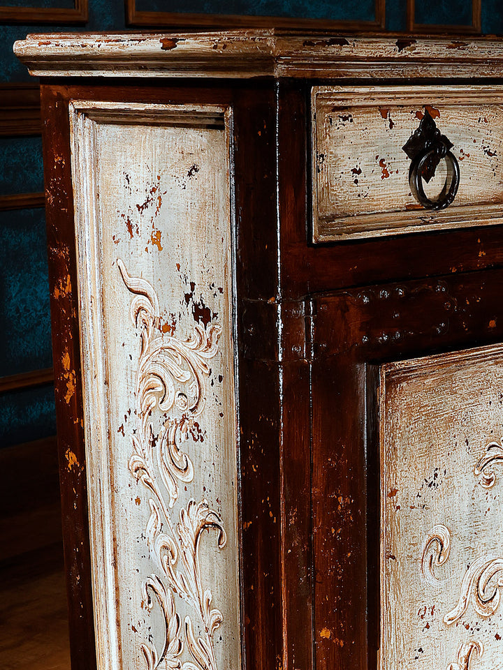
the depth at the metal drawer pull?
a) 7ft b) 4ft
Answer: b
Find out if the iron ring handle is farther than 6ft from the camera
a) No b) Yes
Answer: a
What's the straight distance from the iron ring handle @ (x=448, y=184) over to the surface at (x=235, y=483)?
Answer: 1ft.
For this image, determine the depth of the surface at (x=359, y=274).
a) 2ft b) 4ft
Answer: b
